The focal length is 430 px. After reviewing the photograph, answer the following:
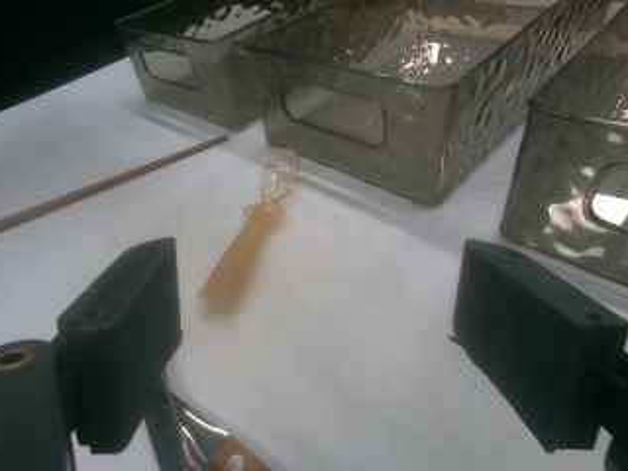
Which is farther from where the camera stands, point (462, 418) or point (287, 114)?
point (287, 114)

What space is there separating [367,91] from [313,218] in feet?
0.267

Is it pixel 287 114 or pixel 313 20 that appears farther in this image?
pixel 313 20

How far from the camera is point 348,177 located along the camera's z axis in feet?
0.965

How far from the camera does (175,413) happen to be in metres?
0.174

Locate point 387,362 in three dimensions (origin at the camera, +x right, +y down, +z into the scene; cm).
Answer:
(3.2, 5.6, 19.3)

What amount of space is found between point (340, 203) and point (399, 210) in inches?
1.46

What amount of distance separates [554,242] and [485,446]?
0.344ft

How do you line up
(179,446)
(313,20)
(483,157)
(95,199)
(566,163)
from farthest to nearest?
(313,20), (95,199), (483,157), (566,163), (179,446)

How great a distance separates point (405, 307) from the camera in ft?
0.700

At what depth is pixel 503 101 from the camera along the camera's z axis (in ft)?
0.881

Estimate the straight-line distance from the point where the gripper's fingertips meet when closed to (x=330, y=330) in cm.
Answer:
10.3

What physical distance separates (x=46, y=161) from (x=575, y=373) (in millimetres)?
411

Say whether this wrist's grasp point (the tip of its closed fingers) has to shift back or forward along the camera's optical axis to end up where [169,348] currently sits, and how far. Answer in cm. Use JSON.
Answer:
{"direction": "back", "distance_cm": 2.2}

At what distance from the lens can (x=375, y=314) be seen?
21.2 cm

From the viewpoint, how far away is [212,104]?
13.91 inches

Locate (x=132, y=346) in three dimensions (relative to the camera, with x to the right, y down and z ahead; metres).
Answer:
(-0.031, 0.019, 0.071)

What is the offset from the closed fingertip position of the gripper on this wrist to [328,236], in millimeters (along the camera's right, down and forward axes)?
(9, -6, 143)

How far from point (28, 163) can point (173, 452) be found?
0.319 m

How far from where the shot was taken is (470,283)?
9.6 cm

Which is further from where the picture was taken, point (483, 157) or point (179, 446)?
point (483, 157)

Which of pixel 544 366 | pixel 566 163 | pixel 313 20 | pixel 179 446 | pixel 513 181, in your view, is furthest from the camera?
pixel 313 20

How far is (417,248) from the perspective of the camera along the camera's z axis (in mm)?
241

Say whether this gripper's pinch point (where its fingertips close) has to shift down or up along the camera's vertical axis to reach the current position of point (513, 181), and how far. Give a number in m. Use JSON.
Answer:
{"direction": "up", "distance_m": 0.033}

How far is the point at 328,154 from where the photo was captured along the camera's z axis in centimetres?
29.5

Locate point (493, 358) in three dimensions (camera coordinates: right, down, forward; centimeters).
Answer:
(3.6, 2.5, 8.9)

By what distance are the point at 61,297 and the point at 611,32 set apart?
346mm
